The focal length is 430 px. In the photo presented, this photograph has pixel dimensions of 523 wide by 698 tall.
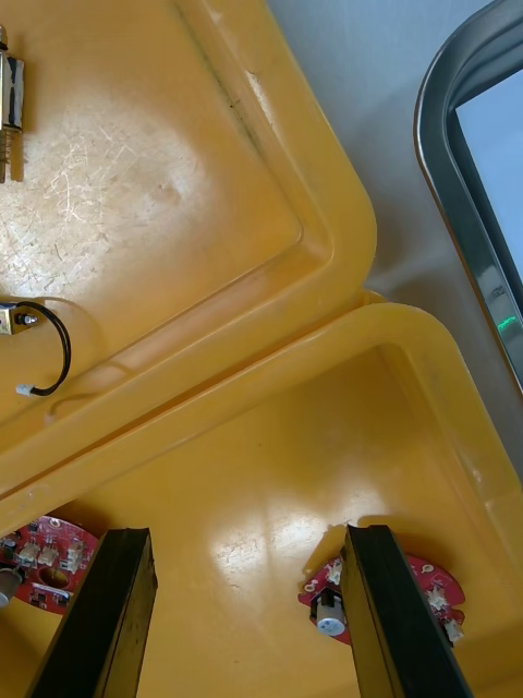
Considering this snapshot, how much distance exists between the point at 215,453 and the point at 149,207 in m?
0.13

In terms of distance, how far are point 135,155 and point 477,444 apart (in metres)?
0.19

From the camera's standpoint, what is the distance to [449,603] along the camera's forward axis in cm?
24.2

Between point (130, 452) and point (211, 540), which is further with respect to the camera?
point (211, 540)

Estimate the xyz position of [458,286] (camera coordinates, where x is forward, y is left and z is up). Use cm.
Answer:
(20.7, -10.1, 2.5)

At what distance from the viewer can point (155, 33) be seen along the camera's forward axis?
0.18 meters

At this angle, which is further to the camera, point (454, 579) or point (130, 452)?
point (454, 579)

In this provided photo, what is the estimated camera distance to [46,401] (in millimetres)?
227

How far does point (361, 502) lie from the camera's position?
241 mm

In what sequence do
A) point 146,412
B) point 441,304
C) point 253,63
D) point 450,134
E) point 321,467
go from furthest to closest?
point 321,467
point 441,304
point 450,134
point 146,412
point 253,63

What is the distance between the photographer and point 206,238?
204mm

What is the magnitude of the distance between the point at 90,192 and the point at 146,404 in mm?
109

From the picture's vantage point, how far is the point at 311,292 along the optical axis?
0.472ft

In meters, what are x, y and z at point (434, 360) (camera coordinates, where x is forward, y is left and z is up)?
(0.148, -0.063, -0.008)

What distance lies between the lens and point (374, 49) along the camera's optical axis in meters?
0.18

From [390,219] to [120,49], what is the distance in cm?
14.1

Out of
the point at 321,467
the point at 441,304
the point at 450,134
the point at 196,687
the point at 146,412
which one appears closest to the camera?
the point at 146,412

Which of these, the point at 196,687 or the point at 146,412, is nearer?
the point at 146,412

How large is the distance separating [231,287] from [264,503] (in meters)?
0.13

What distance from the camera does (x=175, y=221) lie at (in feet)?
0.67

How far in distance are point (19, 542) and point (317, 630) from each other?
0.19 m

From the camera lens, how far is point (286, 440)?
9.14 inches

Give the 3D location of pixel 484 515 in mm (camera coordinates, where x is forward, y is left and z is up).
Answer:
(169, -93, -70)
